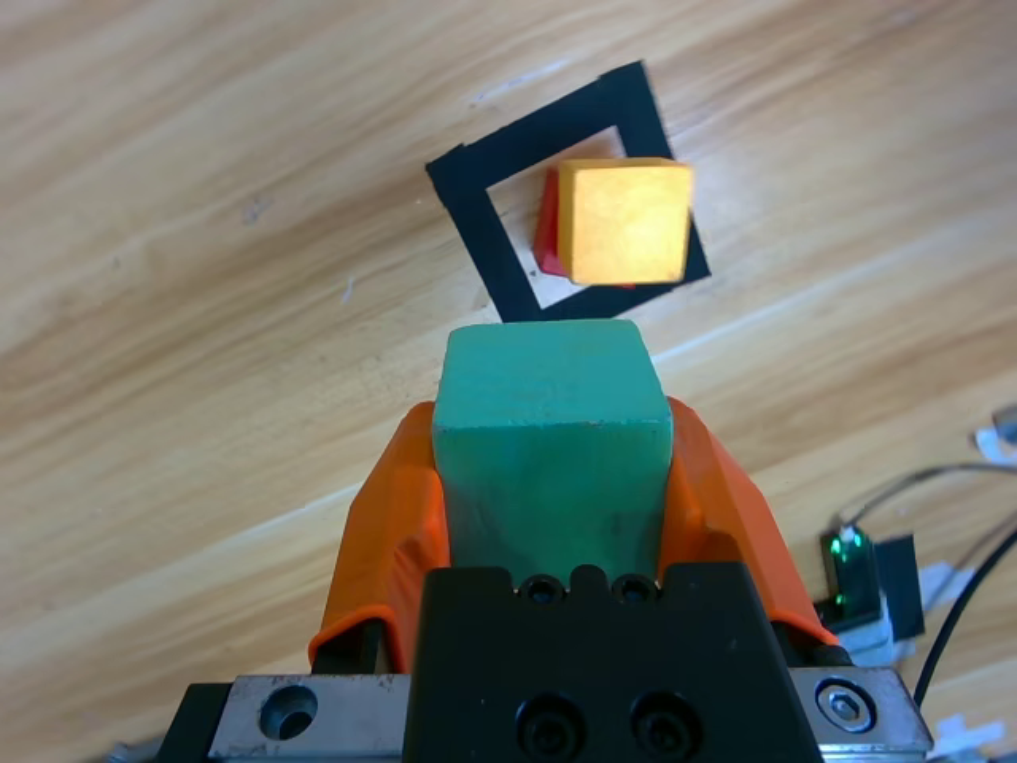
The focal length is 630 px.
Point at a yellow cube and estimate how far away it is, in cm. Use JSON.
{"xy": [623, 207], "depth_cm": 20.6}
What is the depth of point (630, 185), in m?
0.204
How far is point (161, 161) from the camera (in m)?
0.269
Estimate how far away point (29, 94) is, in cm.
25.6
